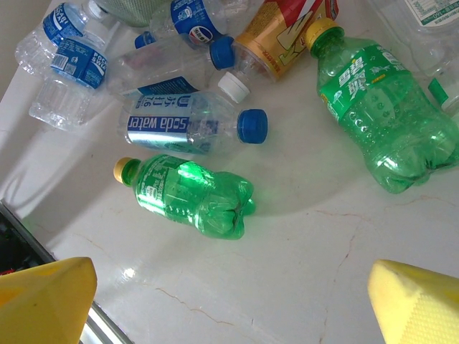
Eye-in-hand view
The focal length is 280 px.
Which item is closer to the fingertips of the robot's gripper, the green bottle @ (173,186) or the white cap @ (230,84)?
green bottle
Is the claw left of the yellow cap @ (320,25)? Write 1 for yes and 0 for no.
1
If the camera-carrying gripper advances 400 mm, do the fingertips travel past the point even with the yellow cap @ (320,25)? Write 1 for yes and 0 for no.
1
